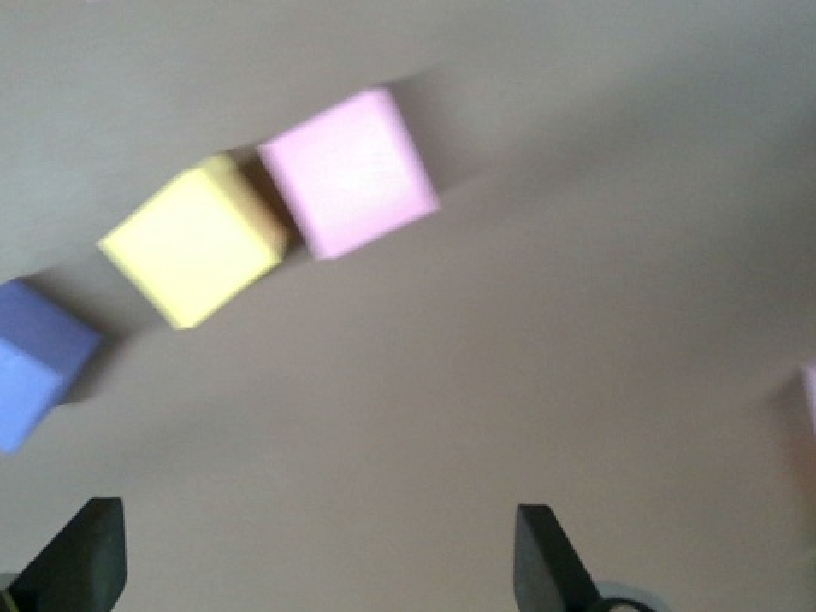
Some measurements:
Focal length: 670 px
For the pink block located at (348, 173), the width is 6.6 cm.
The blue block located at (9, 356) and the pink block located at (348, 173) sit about 20.2 cm from each other.
